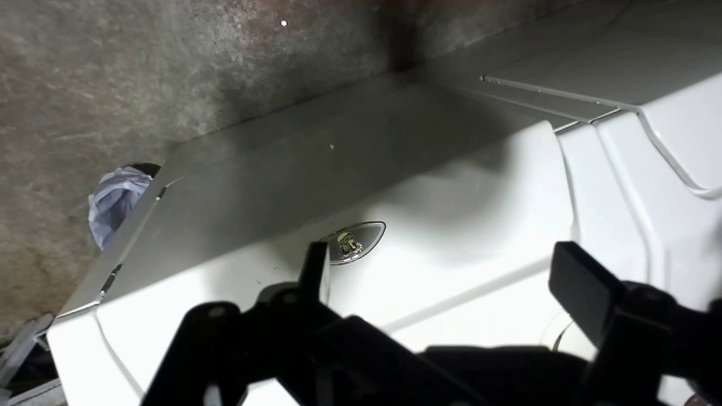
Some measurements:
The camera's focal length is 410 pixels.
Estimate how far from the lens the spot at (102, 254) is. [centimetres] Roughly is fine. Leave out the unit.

60

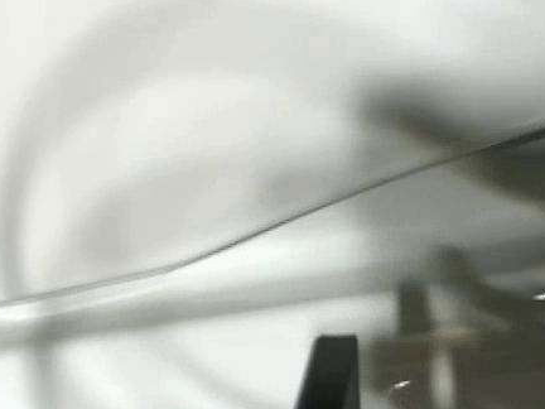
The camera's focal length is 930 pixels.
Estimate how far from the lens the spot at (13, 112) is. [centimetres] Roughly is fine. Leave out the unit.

32

